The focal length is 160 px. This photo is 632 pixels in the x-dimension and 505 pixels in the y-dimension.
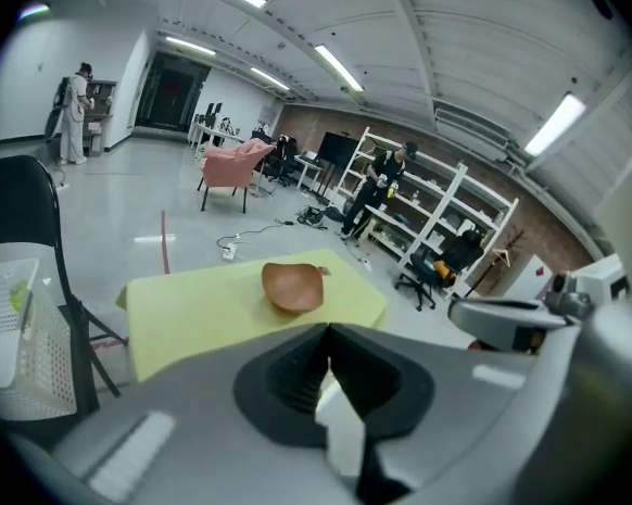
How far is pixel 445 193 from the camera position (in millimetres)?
2028

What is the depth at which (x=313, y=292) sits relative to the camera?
58.2 cm

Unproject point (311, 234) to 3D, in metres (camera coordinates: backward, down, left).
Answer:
(-2.175, -0.246, 0.066)

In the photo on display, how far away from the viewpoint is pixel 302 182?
4.598m

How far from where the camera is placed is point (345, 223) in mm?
2476

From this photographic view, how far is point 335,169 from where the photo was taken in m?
3.813

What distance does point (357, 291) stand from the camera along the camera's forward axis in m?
0.804

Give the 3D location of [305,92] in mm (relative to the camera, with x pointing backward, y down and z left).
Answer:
(-3777, -4921, 394)

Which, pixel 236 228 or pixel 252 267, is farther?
pixel 236 228

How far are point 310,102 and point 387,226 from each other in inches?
186.47

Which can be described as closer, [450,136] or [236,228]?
[236,228]

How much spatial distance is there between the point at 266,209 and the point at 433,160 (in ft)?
9.089

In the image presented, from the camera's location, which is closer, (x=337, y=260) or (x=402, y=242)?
(x=337, y=260)

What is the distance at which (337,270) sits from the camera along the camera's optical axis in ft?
2.879

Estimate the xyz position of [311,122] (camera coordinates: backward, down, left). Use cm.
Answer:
(-429.1, -410.2, 20.4)

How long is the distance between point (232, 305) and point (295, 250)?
124.2 cm

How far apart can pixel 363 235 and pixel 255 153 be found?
2.151 metres

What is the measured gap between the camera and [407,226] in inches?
107.87

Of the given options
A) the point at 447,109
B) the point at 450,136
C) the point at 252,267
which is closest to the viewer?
the point at 252,267

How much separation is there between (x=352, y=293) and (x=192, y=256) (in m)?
1.110

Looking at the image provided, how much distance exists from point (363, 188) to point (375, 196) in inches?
8.27

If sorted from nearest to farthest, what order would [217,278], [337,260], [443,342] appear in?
[217,278], [337,260], [443,342]

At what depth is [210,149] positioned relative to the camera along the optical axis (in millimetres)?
1514
